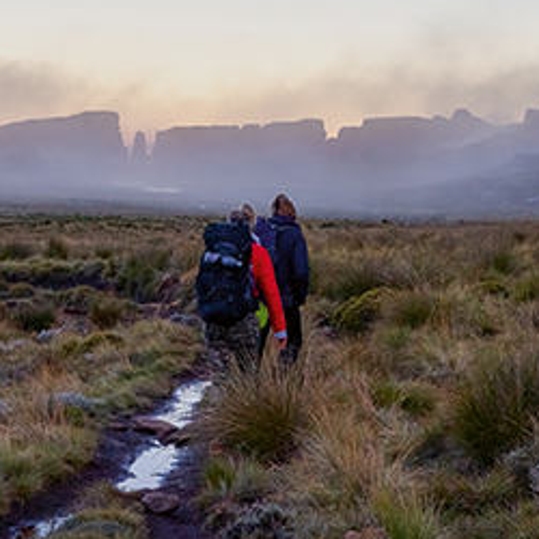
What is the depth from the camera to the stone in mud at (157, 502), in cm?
709.6
